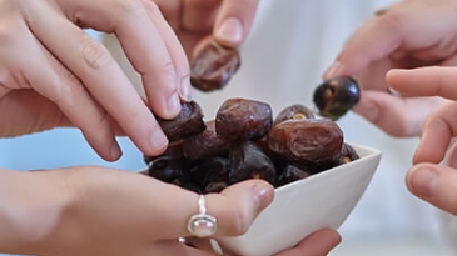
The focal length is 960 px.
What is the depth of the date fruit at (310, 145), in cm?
61.4
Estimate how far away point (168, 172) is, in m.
0.631
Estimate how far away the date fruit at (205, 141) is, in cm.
63.9
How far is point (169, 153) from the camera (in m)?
0.648
